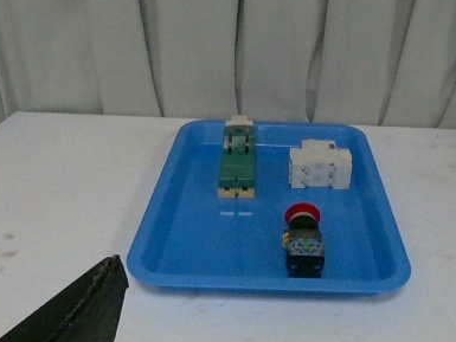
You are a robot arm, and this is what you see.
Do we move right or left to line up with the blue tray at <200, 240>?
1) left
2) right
1)
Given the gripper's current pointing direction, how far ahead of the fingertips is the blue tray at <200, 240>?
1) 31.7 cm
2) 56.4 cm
1)
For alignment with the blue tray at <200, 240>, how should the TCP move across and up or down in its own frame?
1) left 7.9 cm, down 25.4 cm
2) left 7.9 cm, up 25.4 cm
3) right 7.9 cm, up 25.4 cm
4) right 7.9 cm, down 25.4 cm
1)
